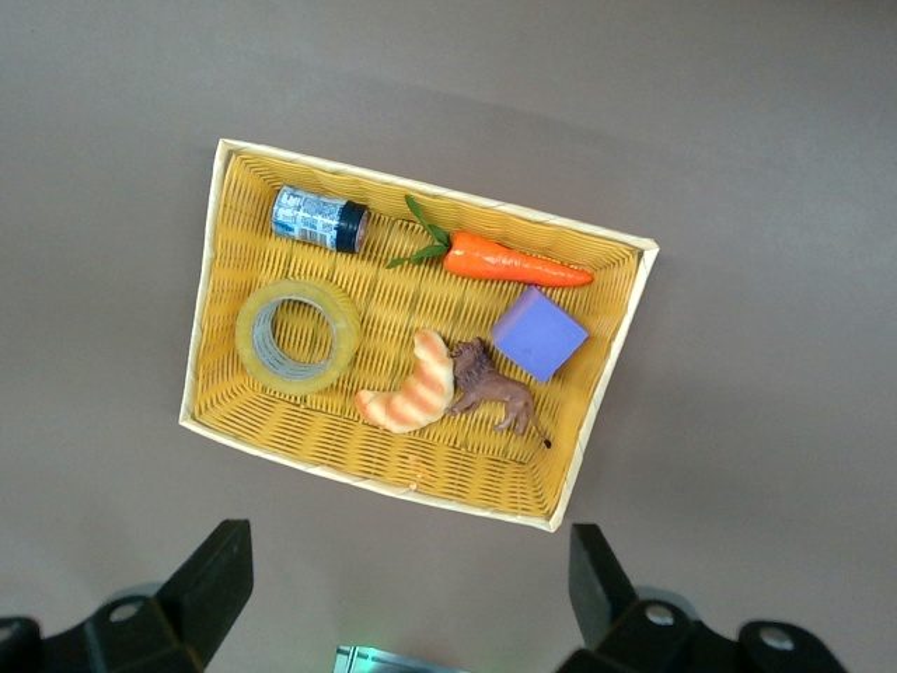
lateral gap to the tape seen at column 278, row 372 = left: 15.6 centimetres
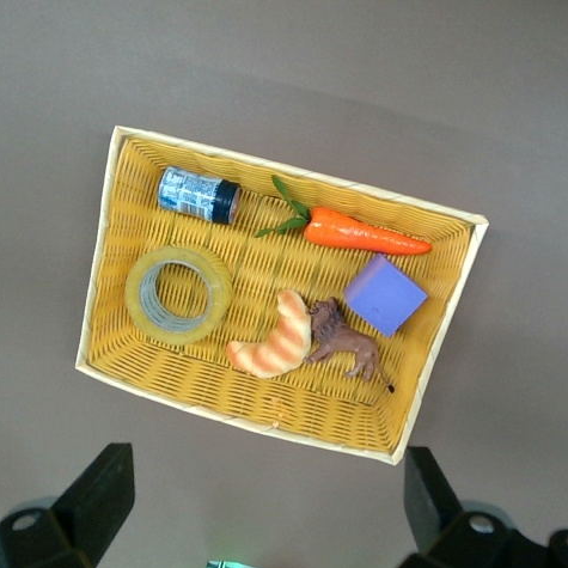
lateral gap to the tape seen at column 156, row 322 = left: 15.5 centimetres
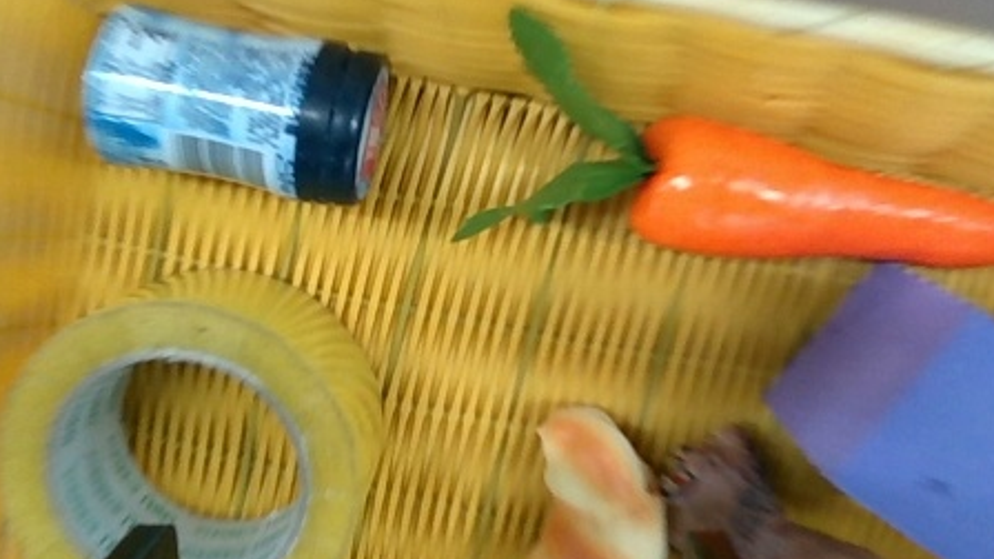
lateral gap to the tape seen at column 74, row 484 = left: 12.3 centimetres
